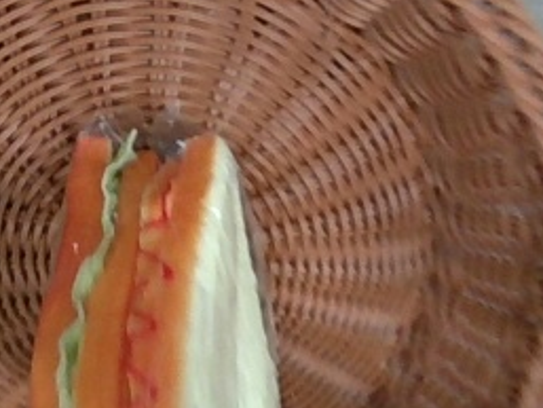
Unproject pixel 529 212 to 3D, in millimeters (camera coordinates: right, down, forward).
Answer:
(86, 3, 285)

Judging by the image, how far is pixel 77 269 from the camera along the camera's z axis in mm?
238

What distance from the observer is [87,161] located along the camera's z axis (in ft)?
0.865

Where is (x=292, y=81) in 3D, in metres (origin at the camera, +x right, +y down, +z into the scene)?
(0.007, -0.042, 0.282)

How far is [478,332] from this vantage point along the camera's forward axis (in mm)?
305

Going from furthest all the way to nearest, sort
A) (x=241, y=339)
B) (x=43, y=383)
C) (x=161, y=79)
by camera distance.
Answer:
(x=161, y=79)
(x=241, y=339)
(x=43, y=383)

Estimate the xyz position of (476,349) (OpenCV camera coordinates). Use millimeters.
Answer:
(73, 53, 306)

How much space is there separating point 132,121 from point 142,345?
0.090m

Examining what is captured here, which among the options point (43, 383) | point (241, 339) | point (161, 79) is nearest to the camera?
point (43, 383)

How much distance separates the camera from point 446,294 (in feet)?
1.018

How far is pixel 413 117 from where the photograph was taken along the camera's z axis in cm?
29.0

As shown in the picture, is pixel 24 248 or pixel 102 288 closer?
pixel 102 288

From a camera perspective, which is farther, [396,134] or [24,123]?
[396,134]

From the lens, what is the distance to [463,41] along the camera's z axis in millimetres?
269

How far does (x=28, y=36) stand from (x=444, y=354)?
7.40 inches

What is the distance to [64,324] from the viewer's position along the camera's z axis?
23.1cm

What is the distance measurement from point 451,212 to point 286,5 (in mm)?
95

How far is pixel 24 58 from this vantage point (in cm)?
26.4

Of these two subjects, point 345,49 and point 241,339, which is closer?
point 241,339

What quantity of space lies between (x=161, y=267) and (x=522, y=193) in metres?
0.130

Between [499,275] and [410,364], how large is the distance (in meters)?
0.050

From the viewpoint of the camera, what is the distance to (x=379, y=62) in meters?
0.281

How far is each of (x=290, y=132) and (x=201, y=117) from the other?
0.104 feet
